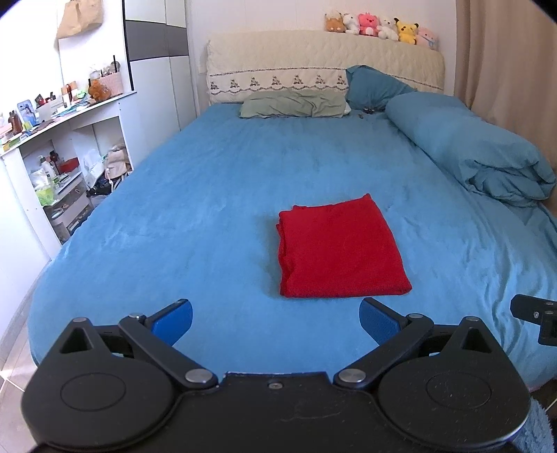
### Would you say the spot at pixel x=270, y=350 or the spot at pixel x=305, y=64 is farther from the camera?
The spot at pixel x=305, y=64, by depth.

### Checking: how far is the spot at pixel x=225, y=389 from the spot at pixel x=353, y=267, in mm? A rough figure will do.
Roughly 390 mm in a straight line.

### Compute the norm of the vector from the spot at pixel x=189, y=77 to the spot at pixel x=185, y=105. Report lengths in mm. A rough figure will do.
Looks like 262 mm.

### is the spot at pixel x=189, y=77 nearer to camera compared to the spot at pixel x=353, y=267
True or false?
False

### Please tell me the depth of the spot at pixel x=154, y=250 as seen from the camera. Report lengths in mm. A rough figure will do.
505 mm or so.

